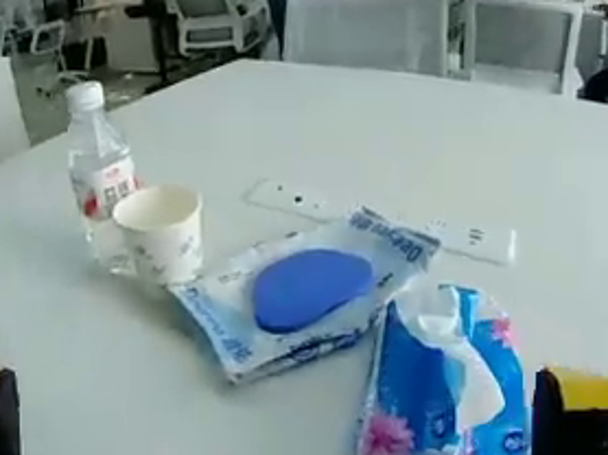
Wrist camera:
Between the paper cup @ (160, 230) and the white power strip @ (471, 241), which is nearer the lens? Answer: paper cup
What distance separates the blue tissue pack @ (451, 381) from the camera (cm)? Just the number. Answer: 23.3
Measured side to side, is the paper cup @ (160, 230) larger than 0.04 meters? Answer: yes
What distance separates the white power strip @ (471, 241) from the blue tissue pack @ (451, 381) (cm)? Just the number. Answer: 22.4
